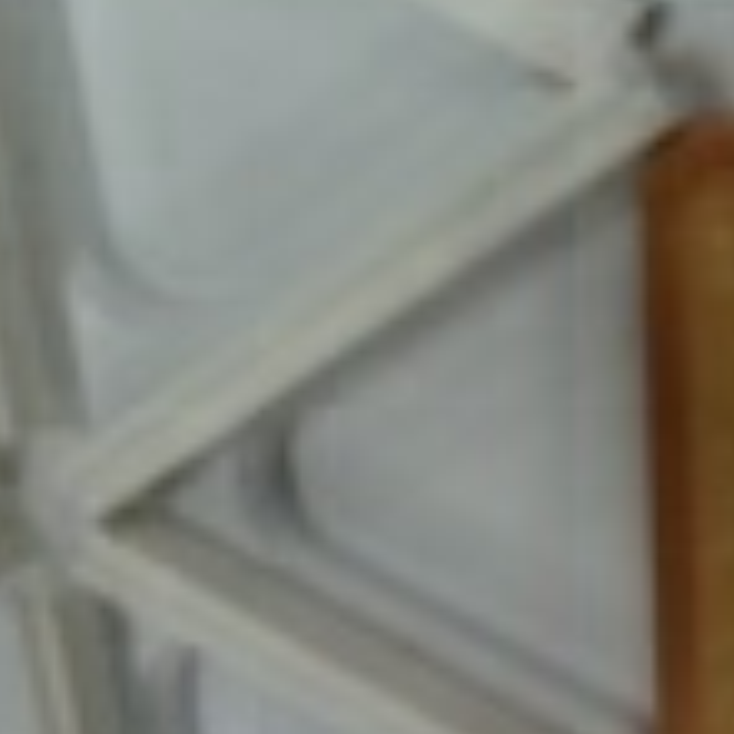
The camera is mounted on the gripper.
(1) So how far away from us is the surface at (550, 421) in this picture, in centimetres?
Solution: 17.8 cm
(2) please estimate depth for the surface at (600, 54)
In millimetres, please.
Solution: 156 mm
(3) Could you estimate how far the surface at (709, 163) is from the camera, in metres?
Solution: 0.152 m
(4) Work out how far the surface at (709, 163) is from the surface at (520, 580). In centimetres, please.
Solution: 6.0 cm
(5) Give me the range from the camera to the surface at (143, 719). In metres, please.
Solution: 0.204 m
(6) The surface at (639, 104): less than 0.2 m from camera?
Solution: yes
